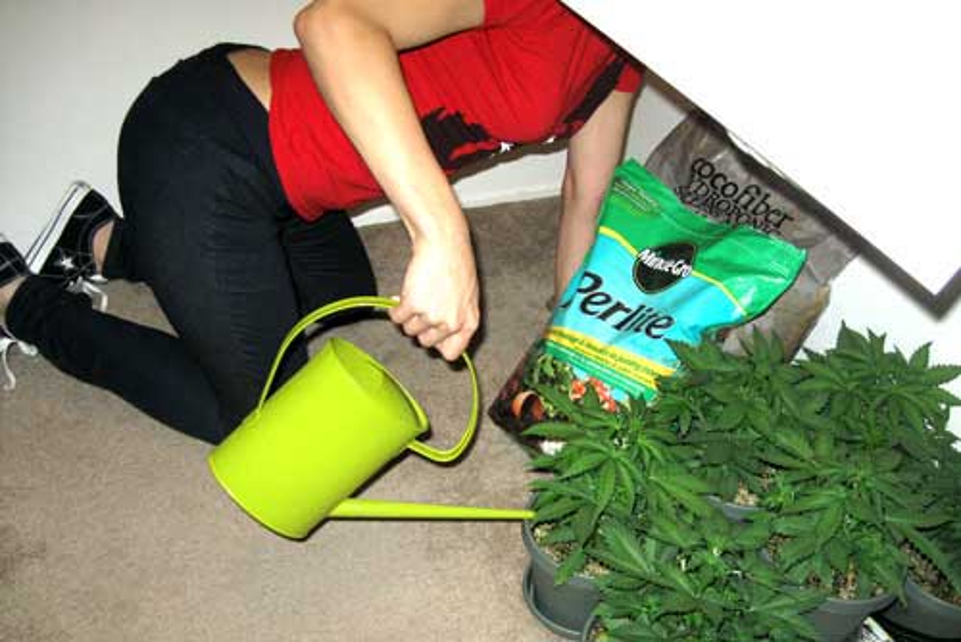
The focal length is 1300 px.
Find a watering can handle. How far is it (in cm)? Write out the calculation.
Pixel: (385, 306)
Edges: (298, 321), (473, 433)
Size in pixels = √((473 − 298)² + (433 − 321)²) = 208 px
Real size ≈ 21.6 cm
Distance = focal length × real size ÷ size in pixels = 1300 × 21.6 ÷ 208 = 135.0 cm
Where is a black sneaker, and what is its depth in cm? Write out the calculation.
Pixel: (72, 241)
Edges: (64, 285), (85, 183)
Size in pixels = √((85 − 64)² + (285 − 183)²) = 104 px
Real size ≈ 14.5 cm
Distance = focal length × real size ÷ size in pixels = 1300 × 14.5 ÷ 104 = 181.2 cm
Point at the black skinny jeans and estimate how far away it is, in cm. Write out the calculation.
Pixel: (198, 260)
Edges: (160, 418), (233, 45)
Size in pixels = √((233 − 160)² + (418 − 45)²) = 380 px
Real size ≈ 43.6 cm
Distance = focal length × real size ÷ size in pixels = 1300 × 43.6 ÷ 380 = 149.2 cm
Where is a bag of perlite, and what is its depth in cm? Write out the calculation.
Pixel: (642, 302)
Edges: (496, 421), (754, 229)
Size in pixels = √((754 − 496)² + (421 − 229)²) = 322 px
Real size ≈ 39.7 cm
Distance = focal length × real size ÷ size in pixels = 1300 × 39.7 ÷ 322 = 160.3 cm
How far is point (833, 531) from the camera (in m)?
1.336
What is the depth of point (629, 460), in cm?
137.1
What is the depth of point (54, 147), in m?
1.776
